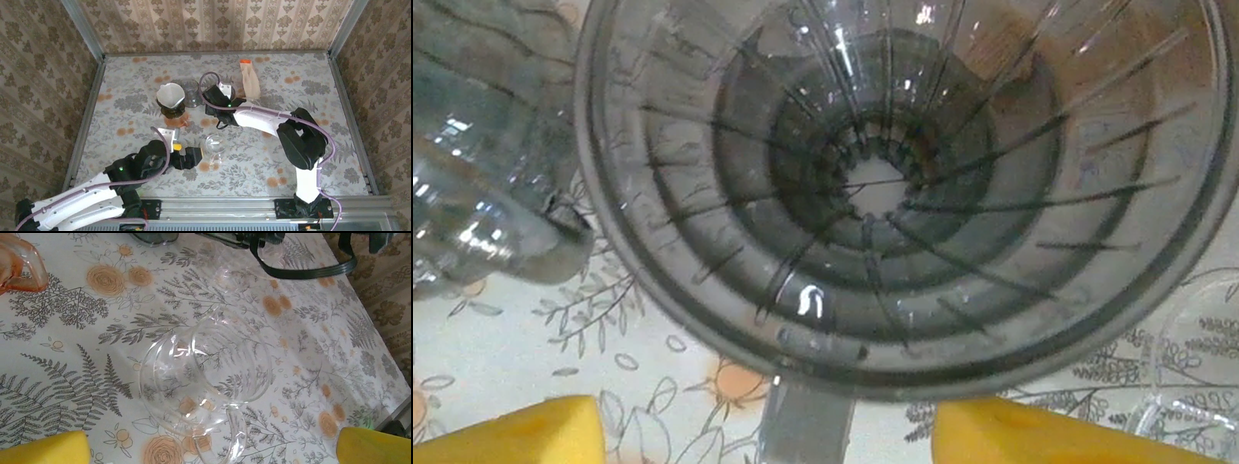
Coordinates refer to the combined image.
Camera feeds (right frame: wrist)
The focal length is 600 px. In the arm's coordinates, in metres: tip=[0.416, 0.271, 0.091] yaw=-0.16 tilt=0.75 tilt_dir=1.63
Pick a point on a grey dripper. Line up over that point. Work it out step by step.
Grey dripper: pixel (909, 119)
Going straight down, the gripper lands at: (768, 421)
Offset right in the image ≈ 0.029 m
Offset up in the image ≈ 0.071 m
Image right, in the arm's axes = (cos(yaw), sin(yaw)) = (cos(-0.16), sin(-0.16)) = (0.987, -0.159)
Image up, in the arm's axes = (-sin(yaw), cos(yaw)) = (0.159, 0.987)
Move = offset right · image right + offset up · image up = 0.029 · (0.987, -0.159) + 0.071 · (0.159, 0.987) = (0.040, 0.065) m
New position = tip + move = (0.416, 0.271) + (0.040, 0.065) = (0.456, 0.336) m
Length of the move = √(0.040² + 0.065²) = 0.076 m
Lined up before moving (within 0.02 m)? 0.076 ≥ 0.02, so no
